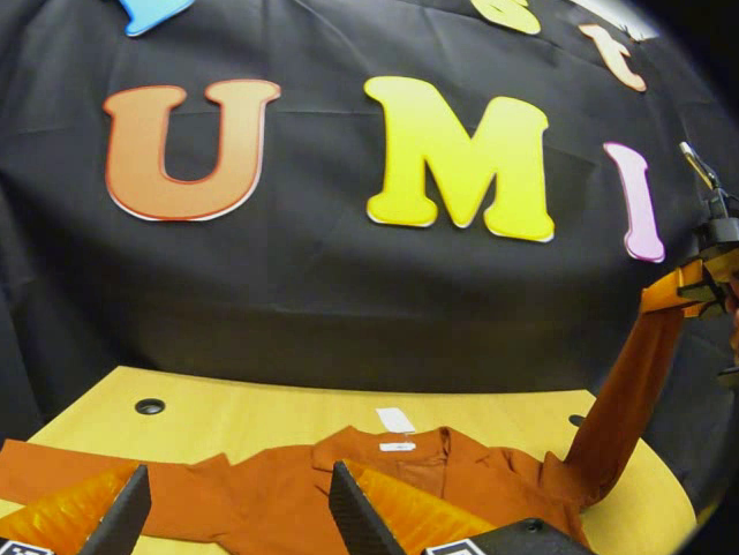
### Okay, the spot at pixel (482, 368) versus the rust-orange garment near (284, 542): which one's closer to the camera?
The rust-orange garment near (284, 542).

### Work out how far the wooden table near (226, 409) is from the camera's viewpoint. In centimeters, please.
54.7 centimeters.

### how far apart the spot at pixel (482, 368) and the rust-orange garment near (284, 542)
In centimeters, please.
52.1 centimeters.

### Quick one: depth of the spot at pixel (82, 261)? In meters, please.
0.524 meters.

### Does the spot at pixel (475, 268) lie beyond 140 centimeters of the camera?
No.

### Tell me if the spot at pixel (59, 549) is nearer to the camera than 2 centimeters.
No.

